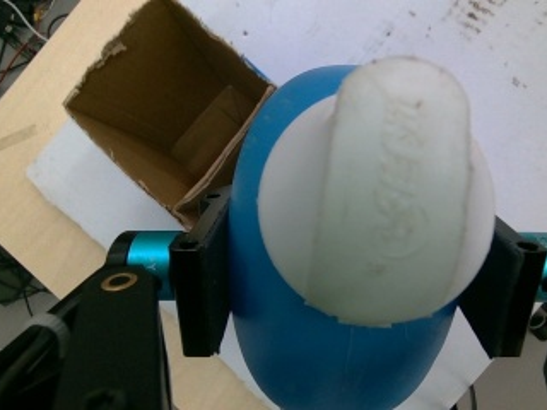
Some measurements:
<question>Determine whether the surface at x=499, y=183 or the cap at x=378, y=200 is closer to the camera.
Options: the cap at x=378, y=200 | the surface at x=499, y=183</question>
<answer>the cap at x=378, y=200</answer>
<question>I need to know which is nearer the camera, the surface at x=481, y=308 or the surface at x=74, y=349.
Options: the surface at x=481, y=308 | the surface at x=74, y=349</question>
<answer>the surface at x=74, y=349</answer>
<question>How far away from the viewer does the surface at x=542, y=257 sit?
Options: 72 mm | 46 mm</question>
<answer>72 mm</answer>
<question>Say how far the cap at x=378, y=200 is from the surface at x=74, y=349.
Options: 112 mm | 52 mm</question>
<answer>52 mm</answer>
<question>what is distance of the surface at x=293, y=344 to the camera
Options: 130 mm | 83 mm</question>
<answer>83 mm</answer>
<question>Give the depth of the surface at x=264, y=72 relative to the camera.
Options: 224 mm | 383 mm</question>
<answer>383 mm</answer>
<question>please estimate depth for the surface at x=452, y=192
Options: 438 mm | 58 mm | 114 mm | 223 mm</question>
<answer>58 mm</answer>
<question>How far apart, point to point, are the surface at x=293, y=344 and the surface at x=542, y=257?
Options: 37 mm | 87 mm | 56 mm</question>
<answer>56 mm</answer>
